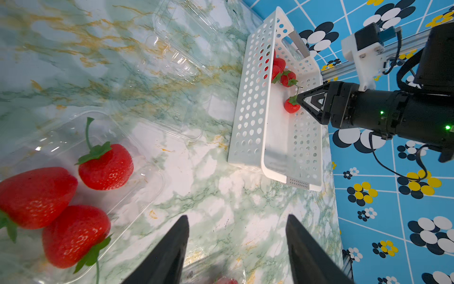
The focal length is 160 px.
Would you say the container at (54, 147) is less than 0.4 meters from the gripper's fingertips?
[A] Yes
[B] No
A

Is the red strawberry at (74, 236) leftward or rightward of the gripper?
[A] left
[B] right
A

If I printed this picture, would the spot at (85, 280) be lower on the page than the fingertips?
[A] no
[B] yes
B

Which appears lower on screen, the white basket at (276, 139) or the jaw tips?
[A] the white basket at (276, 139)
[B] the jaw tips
B

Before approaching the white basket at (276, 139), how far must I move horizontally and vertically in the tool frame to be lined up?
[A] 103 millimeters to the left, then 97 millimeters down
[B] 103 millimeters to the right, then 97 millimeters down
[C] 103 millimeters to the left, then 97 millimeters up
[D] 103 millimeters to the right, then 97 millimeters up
B

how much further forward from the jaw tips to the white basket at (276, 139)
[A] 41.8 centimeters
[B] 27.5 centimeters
B

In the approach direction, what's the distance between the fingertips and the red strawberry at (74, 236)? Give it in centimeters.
1.4 centimeters

